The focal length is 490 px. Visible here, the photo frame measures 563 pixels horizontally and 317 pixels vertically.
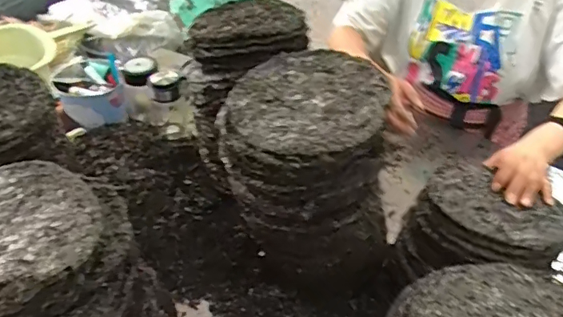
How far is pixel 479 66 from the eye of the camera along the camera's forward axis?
1069mm

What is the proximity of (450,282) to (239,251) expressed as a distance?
0.395 meters

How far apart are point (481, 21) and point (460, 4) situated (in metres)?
0.057

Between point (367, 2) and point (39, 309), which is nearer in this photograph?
point (39, 309)

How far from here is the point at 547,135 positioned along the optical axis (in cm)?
85.6

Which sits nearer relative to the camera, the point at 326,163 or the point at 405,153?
the point at 326,163

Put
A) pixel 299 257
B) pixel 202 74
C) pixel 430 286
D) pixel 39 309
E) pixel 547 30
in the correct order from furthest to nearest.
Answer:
pixel 547 30
pixel 202 74
pixel 299 257
pixel 430 286
pixel 39 309

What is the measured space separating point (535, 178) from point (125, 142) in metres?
0.740

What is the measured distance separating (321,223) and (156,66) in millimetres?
580

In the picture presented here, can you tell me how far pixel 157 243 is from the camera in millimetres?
819

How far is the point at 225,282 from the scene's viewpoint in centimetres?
81.0

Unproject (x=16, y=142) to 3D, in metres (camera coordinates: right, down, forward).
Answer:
(-0.353, -0.022, 0.656)

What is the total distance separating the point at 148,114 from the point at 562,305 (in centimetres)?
93.3

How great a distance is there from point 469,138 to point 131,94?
0.812m

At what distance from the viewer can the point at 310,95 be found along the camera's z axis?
637mm

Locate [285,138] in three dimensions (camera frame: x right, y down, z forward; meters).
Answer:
(0.004, -0.023, 0.582)

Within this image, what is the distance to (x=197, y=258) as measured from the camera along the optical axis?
82.5cm

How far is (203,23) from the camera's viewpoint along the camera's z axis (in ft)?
2.819

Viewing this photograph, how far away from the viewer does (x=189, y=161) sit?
979 mm

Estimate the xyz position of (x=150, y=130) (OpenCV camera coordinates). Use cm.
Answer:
(-27.1, -5.7, 102.4)

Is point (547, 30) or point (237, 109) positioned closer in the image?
point (237, 109)

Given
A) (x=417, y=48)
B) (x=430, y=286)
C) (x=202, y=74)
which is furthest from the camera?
(x=417, y=48)

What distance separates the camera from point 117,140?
3.279 ft
